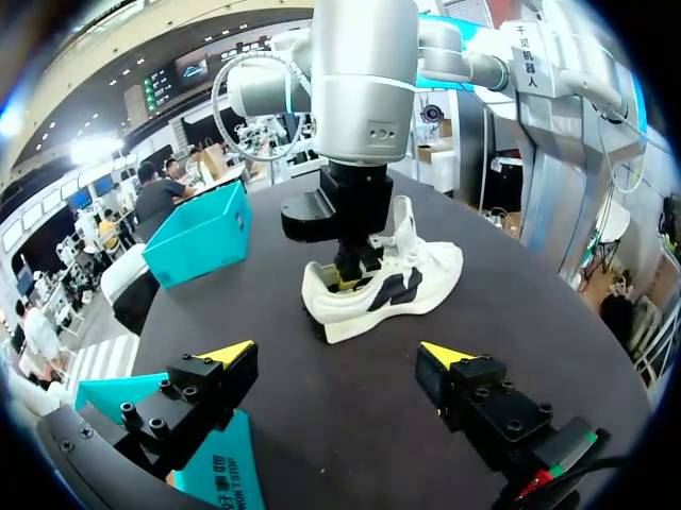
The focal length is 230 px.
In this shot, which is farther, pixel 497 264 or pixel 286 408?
pixel 497 264

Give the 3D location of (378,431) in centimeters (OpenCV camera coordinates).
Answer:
(4.9, 20.9, 21.3)

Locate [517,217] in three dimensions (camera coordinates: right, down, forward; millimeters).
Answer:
(1851, -446, 1751)

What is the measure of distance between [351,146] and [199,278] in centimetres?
56.4

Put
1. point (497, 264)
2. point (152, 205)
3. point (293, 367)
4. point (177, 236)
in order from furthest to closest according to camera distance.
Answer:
point (152, 205)
point (177, 236)
point (497, 264)
point (293, 367)

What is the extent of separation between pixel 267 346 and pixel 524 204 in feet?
3.192

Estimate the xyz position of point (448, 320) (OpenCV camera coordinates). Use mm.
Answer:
(176, 96, 320)

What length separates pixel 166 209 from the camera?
1.432 m

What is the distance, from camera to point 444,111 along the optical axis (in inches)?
103.83

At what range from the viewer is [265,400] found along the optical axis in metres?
0.267

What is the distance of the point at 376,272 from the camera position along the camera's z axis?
0.982 feet

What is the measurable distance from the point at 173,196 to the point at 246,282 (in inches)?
70.37

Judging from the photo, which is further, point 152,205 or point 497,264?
point 152,205

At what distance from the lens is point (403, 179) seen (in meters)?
0.828

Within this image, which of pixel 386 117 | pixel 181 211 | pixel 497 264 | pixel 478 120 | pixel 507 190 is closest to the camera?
pixel 386 117

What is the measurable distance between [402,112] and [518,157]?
2.443 meters

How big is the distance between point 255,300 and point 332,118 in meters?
0.381

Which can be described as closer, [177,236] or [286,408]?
[286,408]

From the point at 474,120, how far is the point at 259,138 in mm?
3073

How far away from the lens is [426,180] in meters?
2.143

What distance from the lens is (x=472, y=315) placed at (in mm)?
316

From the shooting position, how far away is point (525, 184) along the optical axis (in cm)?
61.5

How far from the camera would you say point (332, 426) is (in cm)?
22.8
